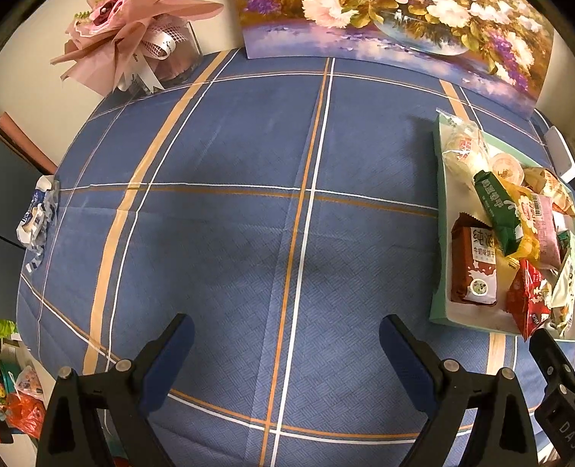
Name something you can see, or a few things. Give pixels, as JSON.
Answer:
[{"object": "pink bouquet", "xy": [133, 31]}, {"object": "small blue-white packet", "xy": [39, 214]}]

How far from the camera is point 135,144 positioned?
34.0cm

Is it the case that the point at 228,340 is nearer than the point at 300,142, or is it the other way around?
the point at 228,340

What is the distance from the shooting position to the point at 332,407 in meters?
0.180

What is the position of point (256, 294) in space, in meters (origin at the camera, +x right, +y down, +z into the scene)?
(-0.033, 0.063, 0.236)

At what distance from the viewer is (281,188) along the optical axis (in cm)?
26.9

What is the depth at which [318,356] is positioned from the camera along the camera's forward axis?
0.654 ft

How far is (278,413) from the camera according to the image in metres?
0.183

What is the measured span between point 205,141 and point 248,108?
83 mm

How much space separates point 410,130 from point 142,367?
14.40 inches

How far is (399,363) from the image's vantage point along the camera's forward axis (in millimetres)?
86

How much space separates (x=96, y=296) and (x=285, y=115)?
39.1cm

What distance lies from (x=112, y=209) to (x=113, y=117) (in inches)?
11.35

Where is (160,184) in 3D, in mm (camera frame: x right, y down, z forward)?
(-182, -74, 299)

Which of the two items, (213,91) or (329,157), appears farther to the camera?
(213,91)

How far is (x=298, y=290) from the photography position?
0.751 ft

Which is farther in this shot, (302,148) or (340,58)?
(340,58)

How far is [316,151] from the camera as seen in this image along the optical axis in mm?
279
